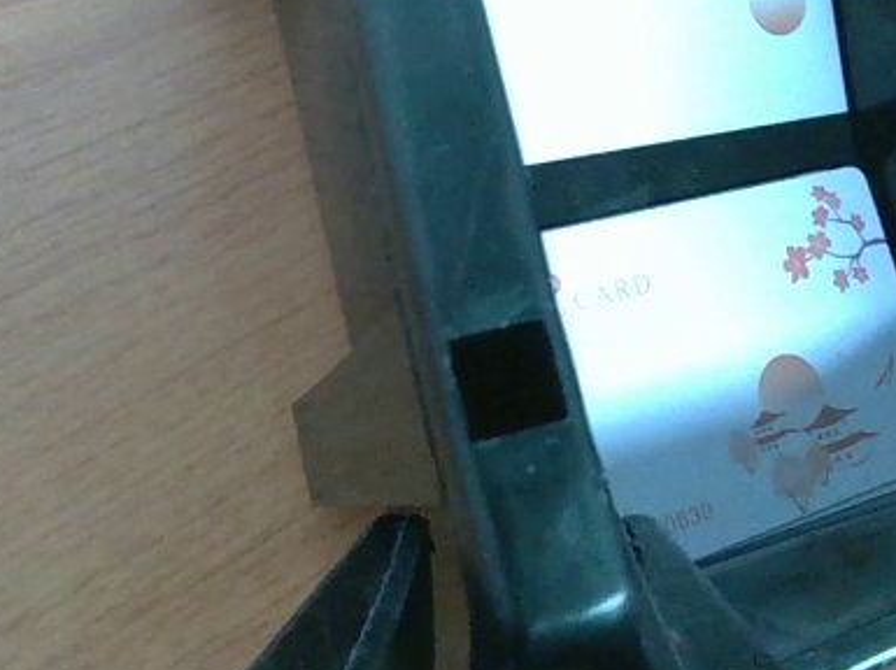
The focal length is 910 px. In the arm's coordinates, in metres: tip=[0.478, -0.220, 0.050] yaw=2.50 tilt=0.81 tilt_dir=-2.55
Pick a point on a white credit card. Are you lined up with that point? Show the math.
White credit card: pixel (750, 366)
Spot straight below the gripper: (510, 573)
Error right in the picture ≈ 0.054 m
Error up in the picture ≈ 0.031 m
Picture right, in the arm's axes = (cos(yaw), sin(yaw)) = (cos(2.50), sin(2.50)) = (-0.801, 0.598)
Picture up, in the arm's axes = (-sin(yaw), cos(yaw)) = (-0.598, -0.801)
Move = error right × picture right + error up × picture up = 0.054 × (-0.801, 0.598) + 0.031 × (-0.598, -0.801) = (-0.062, 0.007) m
Goal = tip + move = (0.478, -0.220) + (-0.062, 0.007) = (0.416, -0.213) m
Length of the move = √((-0.062)² + 0.007²) = 0.062 m
Lined up (within 0.02 m)? 0.062 ≥ 0.02, so no
